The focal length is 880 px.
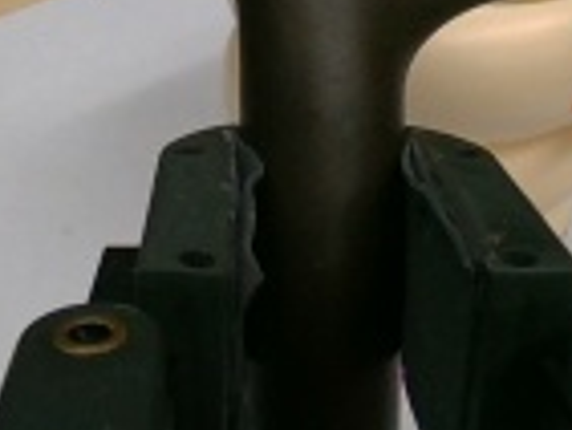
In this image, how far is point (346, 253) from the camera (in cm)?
10.0

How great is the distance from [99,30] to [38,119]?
54 millimetres

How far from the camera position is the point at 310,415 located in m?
0.099

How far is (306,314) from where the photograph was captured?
10.0 centimetres

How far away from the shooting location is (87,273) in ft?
0.816

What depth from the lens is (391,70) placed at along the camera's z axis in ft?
0.339

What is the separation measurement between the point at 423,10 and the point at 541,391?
0.047 meters

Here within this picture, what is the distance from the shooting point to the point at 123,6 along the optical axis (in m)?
0.341

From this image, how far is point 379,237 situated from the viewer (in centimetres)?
10.2

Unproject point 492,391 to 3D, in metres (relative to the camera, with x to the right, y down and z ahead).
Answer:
(0.019, 0.016, 0.081)

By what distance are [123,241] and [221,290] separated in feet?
0.607

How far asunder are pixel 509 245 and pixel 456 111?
4.28 inches

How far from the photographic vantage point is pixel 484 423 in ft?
0.270

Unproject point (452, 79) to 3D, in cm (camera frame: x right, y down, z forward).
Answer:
(3.4, -2.8, 18.3)

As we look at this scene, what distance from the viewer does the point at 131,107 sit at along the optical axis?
0.300 m

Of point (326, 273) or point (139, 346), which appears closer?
point (139, 346)

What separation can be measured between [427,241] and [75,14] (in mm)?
273

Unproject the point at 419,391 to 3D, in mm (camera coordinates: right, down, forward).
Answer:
(14, 19, 96)

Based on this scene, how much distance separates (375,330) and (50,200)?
185mm
